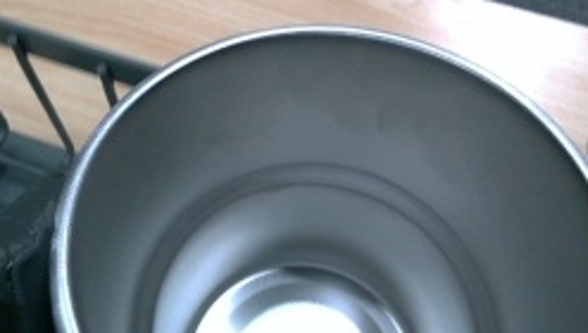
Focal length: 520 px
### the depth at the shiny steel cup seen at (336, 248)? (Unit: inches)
4.6 in

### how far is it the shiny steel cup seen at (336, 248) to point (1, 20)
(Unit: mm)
106 mm

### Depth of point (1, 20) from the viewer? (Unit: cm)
13.4 cm

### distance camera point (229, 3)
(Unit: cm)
29.0 cm

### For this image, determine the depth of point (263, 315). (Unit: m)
0.118 m

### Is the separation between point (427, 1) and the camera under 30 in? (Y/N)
Y

